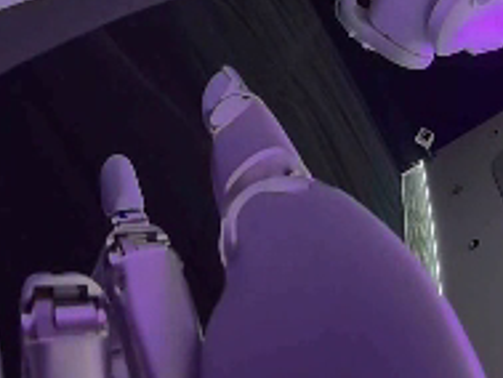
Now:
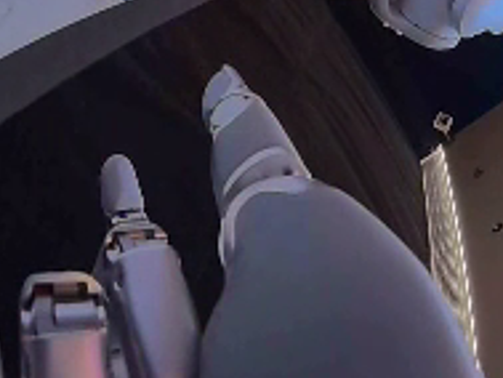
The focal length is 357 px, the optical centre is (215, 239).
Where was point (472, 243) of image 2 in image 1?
[448, 259]
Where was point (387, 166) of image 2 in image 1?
[367, 176]
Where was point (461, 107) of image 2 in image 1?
[442, 126]
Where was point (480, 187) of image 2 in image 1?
[458, 204]
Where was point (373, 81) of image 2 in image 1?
[358, 91]
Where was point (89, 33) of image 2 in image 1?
[63, 8]
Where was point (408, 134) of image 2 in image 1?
[389, 147]
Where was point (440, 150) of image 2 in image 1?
[421, 165]
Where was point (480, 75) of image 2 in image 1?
[464, 94]
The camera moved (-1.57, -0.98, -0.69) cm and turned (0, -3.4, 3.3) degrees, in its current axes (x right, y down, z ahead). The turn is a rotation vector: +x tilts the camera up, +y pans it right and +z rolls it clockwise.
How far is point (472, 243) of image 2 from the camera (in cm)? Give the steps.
Match in image 1: (448, 259)
Lens distortion: too large to triangulate
Estimated depth ≈ 164.7 cm
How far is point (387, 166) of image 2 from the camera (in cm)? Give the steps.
Match in image 1: (367, 176)
Lens distortion: too large to triangulate
Estimated depth ≈ 208.3 cm
